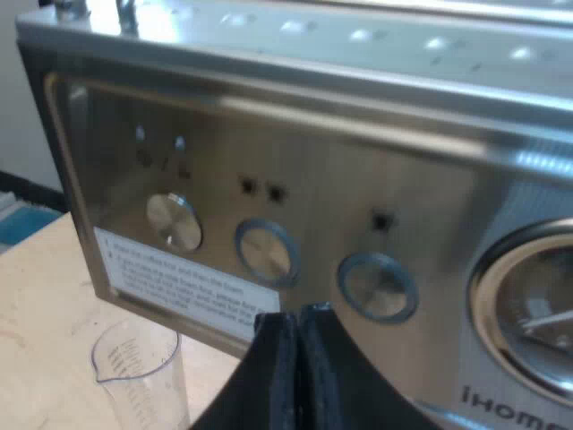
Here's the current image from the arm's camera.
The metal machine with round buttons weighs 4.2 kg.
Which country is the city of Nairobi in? Kenya
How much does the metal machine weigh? 4.2 kg
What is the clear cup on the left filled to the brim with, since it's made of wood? The cup isn't made of wood; it's see-through, like glass or clear plastic.
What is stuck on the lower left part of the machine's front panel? a white label with printed text
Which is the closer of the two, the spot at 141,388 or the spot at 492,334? the spot at 492,334
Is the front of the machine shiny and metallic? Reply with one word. Yes
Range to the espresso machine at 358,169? roughly 116 mm
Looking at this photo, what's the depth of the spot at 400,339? roughly 136 mm
